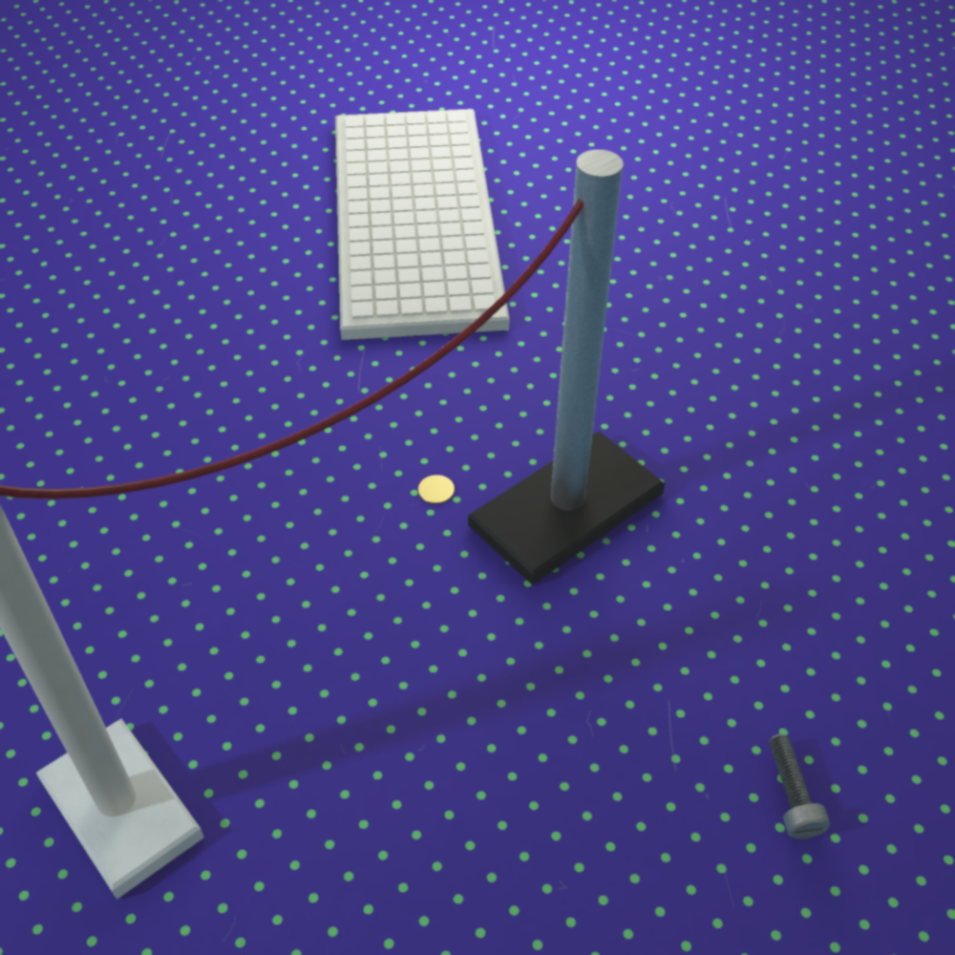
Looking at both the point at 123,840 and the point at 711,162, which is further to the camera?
the point at 711,162

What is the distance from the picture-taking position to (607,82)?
1154 mm

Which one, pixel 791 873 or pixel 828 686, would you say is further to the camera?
pixel 828 686

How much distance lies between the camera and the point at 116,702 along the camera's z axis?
0.69 meters

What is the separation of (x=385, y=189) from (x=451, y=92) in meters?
0.20

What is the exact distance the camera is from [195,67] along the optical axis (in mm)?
1171

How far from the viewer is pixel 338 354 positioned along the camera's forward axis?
890mm

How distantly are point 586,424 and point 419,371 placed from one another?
160 mm

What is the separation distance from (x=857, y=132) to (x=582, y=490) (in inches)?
21.91

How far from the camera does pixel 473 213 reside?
0.98 m

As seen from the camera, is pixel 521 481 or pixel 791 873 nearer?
pixel 791 873

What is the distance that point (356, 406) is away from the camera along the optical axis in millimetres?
568

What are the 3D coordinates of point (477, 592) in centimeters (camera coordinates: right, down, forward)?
(0.0, 7.3, 74.3)

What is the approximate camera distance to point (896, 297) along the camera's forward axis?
0.94 metres

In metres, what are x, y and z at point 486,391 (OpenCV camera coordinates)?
(0.007, -0.064, 0.865)

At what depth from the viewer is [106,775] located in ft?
1.95

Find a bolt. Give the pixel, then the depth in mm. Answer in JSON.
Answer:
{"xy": [801, 805], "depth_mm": 624}

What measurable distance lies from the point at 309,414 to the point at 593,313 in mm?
281
